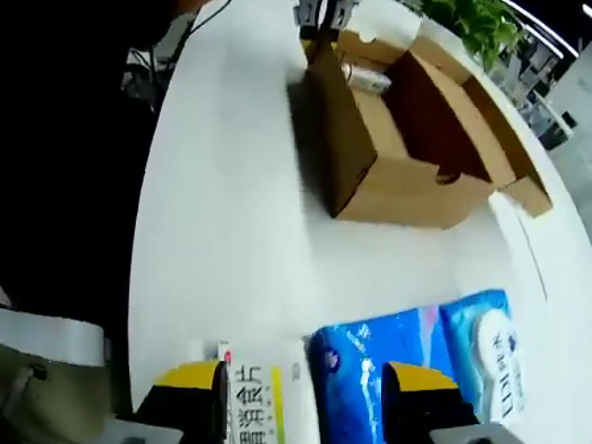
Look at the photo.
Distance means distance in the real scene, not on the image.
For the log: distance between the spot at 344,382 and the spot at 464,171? approximately 27.2 centimeters
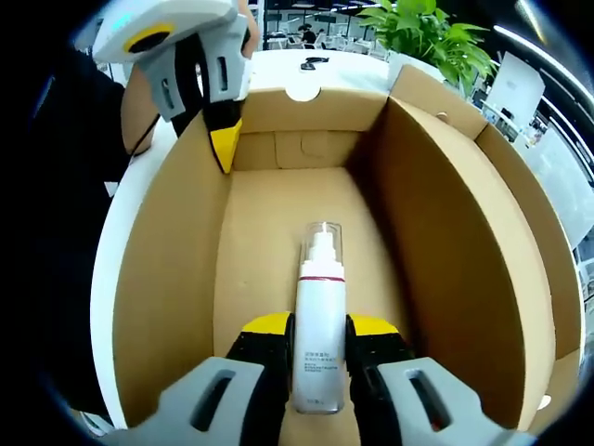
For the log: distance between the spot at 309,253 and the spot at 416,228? approximately 8.0 centimeters
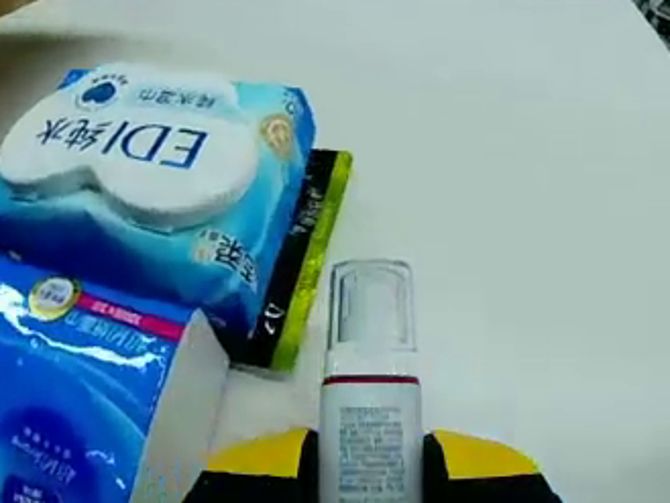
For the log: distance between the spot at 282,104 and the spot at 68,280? approximately 10.6 centimeters
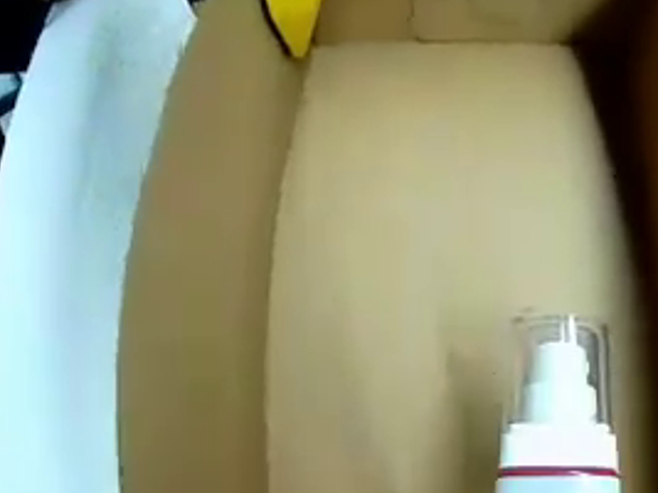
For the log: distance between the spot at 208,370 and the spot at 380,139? approximately 11.6 centimeters
